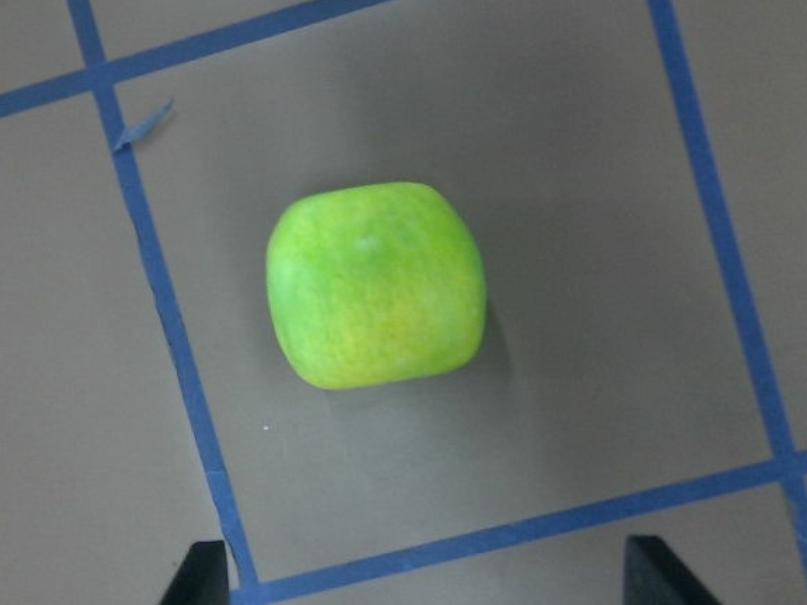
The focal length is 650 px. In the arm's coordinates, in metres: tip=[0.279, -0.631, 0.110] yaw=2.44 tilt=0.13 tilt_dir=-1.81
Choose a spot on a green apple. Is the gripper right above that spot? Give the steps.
Green apple: at (375, 267)
Where the gripper would land: (419, 456)
Offset right in the image ≈ -0.015 m
Offset up in the image ≈ 0.076 m
Image right, in the arm's axes = (cos(yaw), sin(yaw)) = (cos(2.44), sin(2.44)) = (-0.764, 0.645)
Image up, in the arm's axes = (-sin(yaw), cos(yaw)) = (-0.645, -0.764)
Move = offset right × image right + offset up × image up = -0.015 × (-0.764, 0.645) + 0.076 × (-0.645, -0.764) = (-0.038, -0.068) m
New position = tip + move = (0.279, -0.631) + (-0.038, -0.068) = (0.241, -0.699) m
Distance to move = √((-0.038)² + (-0.068)²) = 0.078 m
Lined up (within 0.02 m)? 0.078 ≥ 0.02, so no
